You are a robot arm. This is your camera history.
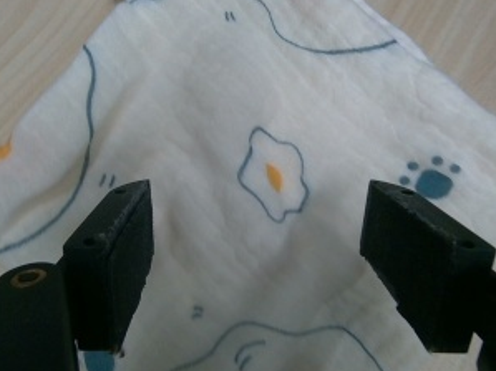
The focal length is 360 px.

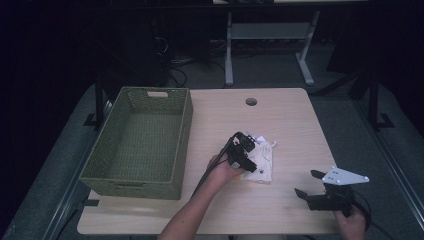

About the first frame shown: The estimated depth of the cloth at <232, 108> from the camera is 134 millimetres.
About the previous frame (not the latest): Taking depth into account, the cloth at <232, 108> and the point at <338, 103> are 39 millimetres apart.
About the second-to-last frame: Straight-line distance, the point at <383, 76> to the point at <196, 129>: 71 millimetres.
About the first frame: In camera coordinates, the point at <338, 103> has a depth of 133 millimetres.
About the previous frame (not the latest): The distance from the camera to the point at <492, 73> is 142 millimetres.
